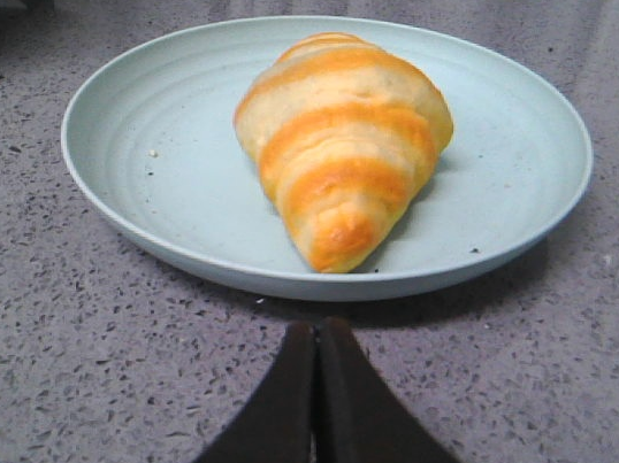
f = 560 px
1. which one closer to camera, the bread at x=344, y=155 or the pale green plate at x=148, y=144?
The bread.
2. Of the spot at pixel x=220, y=115 and the spot at pixel x=6, y=245, which one is farther from the camera?
The spot at pixel x=220, y=115.
3. Next: the spot at pixel x=334, y=396 or the spot at pixel x=176, y=322, which is closer to the camera?
The spot at pixel x=334, y=396.
